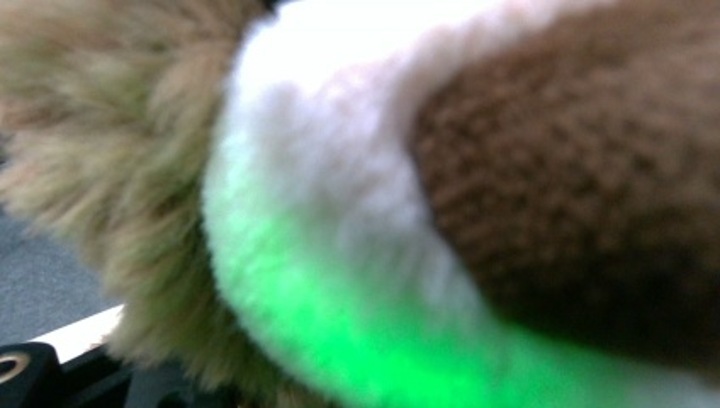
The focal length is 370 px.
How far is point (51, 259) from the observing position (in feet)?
3.856

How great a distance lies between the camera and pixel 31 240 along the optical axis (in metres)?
1.228
